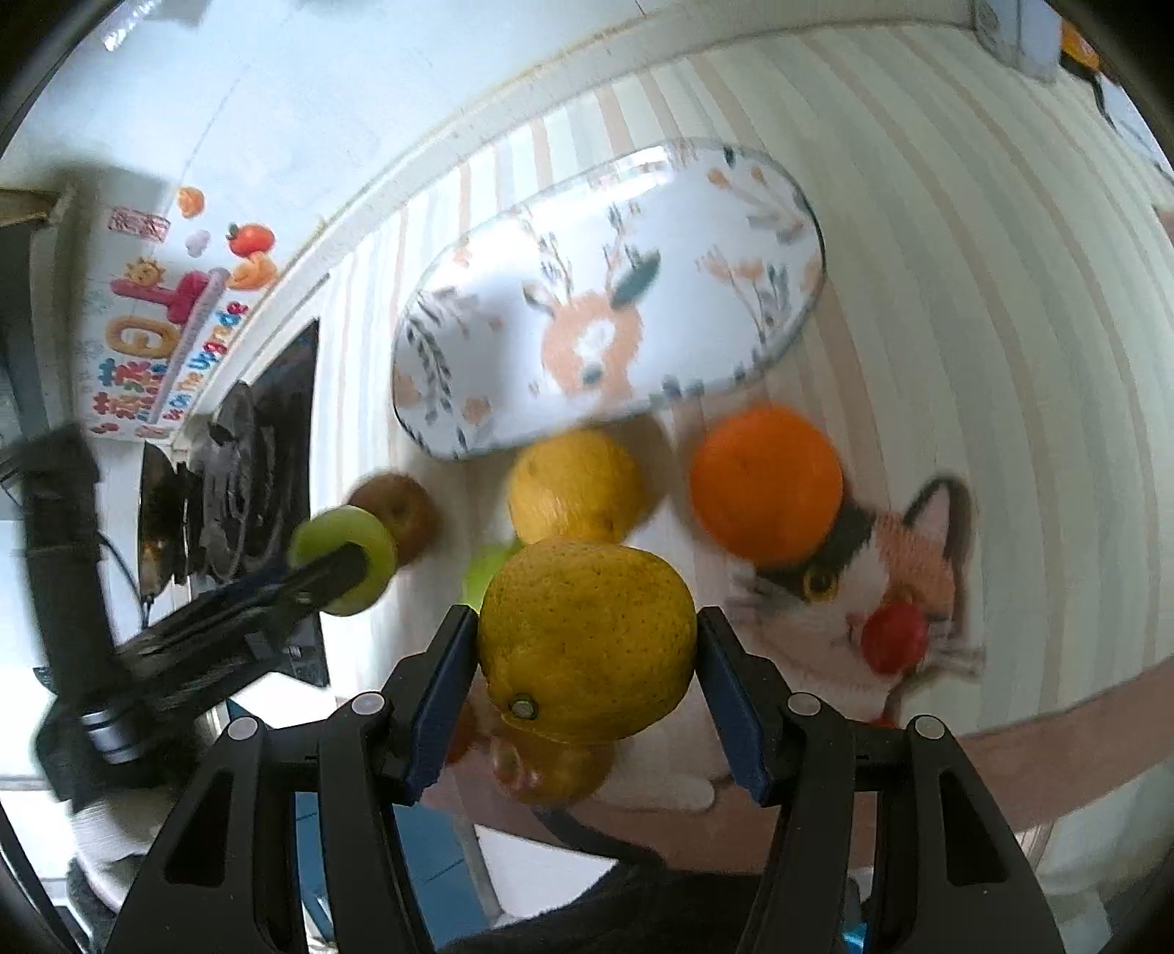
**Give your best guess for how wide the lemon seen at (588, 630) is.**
Around 5.0 cm, I'd say.

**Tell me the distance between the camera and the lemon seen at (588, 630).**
The lemon seen at (588, 630) sits about 9.1 cm away.

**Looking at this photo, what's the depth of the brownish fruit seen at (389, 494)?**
I'd estimate 26.0 cm.

